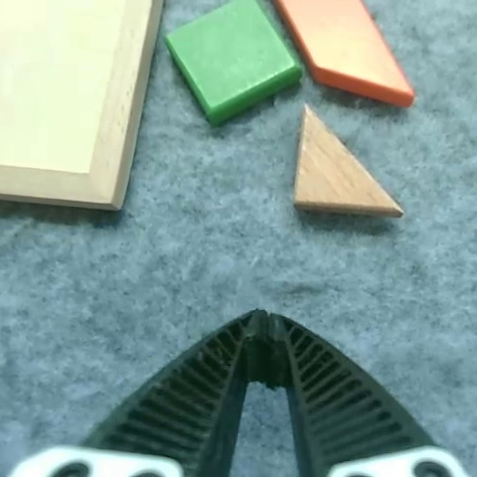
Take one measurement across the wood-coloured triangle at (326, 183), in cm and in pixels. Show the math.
Physical span ~ 2.4 cm
Edge pixels: (300, 208), (355, 158)
Span in pixels = sqrt((355 - 300)**2 + (208 - 158)**2) = 74 px
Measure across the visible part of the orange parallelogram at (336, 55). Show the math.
Physical span ~ 2.8 cm
Edge pixels: (309, 71), (379, 32)
Span in pixels = sqrt((379 - 309)**2 + (71 - 32)**2) = 80 px
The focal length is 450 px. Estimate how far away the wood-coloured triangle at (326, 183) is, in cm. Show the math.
Depth = focal length * physical span / span in pixels = 450 * 2.4 / 74 = 14.6 cm
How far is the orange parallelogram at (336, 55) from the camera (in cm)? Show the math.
Depth = focal length * physical span / span in pixels = 450 * 2.8 / 80 = 15.8 cm
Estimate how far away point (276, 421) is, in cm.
13.8
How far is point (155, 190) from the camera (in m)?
0.154
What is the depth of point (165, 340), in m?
0.143
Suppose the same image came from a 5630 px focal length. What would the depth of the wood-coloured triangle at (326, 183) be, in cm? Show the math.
Depth = focal length * physical span / span in pixels = 5630 * 2.4 / 74 = 182.6 cm
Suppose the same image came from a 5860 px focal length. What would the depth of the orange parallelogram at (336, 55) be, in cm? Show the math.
Depth = focal length * physical span / span in pixels = 5860 * 2.8 / 80 = 205.1 cm
